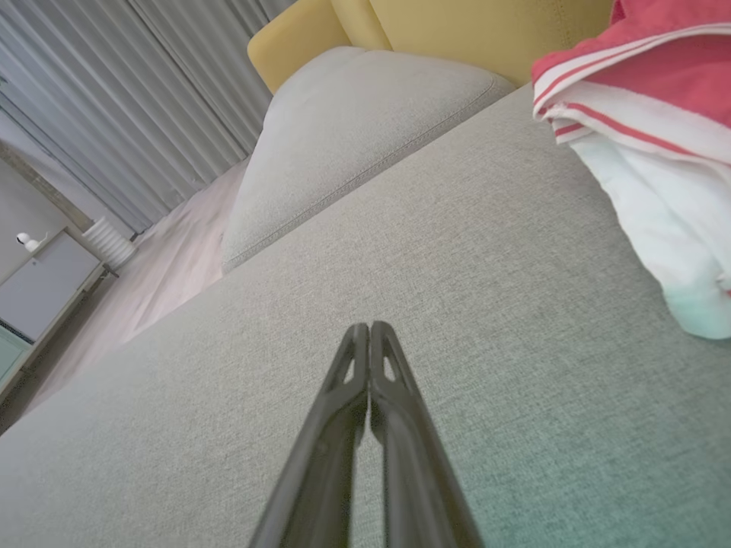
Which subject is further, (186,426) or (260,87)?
(260,87)

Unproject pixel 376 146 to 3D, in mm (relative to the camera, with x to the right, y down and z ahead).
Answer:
(16, -188, 574)

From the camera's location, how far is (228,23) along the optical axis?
3.022 m

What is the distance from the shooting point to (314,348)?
22.6 cm

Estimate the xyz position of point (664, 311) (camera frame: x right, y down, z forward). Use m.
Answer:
(0.114, 0.014, 0.141)

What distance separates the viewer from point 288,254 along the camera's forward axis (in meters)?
0.362

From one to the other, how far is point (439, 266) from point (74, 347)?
2.605 metres

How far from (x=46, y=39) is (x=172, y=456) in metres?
4.021

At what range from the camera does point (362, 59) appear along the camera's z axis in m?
1.216

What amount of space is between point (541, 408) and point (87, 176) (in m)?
4.298

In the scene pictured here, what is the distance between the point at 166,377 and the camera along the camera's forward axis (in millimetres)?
301

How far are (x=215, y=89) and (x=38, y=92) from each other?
141.2 cm

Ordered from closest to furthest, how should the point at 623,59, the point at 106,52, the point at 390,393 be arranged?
the point at 390,393, the point at 623,59, the point at 106,52

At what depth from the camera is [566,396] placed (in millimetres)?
137

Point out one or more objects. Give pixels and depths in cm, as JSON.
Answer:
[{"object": "garment", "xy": [716, 152], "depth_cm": 13.1}]

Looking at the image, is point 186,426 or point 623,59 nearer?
point 623,59

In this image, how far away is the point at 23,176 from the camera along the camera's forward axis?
277.7 cm

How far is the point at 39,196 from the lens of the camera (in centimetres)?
288.5
